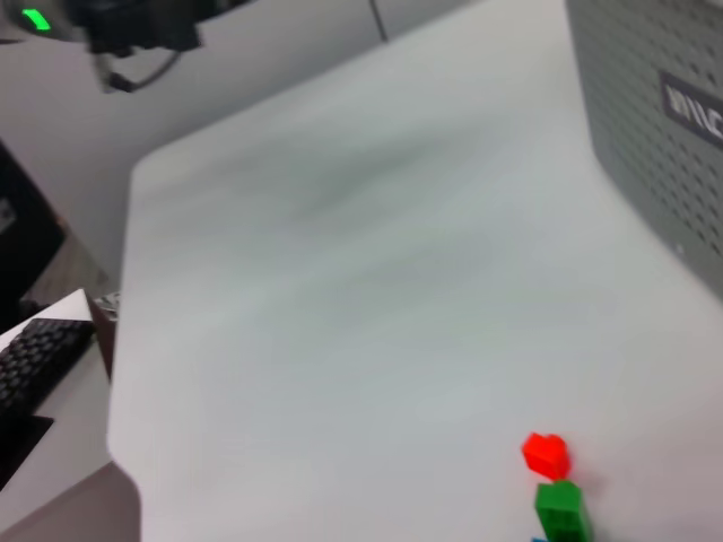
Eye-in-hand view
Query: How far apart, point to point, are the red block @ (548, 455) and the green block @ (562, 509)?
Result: 0.036 m
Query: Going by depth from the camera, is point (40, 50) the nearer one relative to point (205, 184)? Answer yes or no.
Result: no
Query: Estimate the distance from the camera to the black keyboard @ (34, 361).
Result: 0.807 m
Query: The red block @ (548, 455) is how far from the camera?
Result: 0.280 m
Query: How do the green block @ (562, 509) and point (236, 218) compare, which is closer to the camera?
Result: the green block @ (562, 509)
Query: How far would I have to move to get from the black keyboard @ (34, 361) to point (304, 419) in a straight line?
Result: 0.570 m
